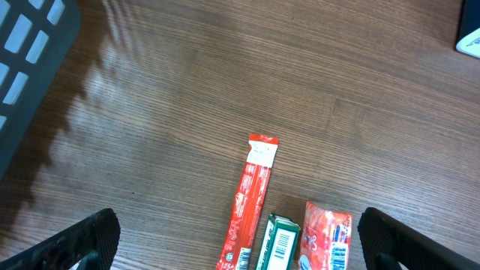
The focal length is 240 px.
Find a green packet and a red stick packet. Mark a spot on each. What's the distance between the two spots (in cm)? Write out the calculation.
Green packet: at (282, 231), depth ≈ 22.4 cm
Red stick packet: at (264, 145), depth ≈ 25.3 cm
Gap in the image plane ≈ 8.0 cm
Depth gap = 25.3 - 22.4 = 2.9 cm
Distance = √(gap in the image plane² + depth gap²) = √(8.0² + 2.9²) = 8.5 cm
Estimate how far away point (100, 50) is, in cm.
24.8
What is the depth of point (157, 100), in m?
0.252
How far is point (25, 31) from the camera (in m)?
0.192
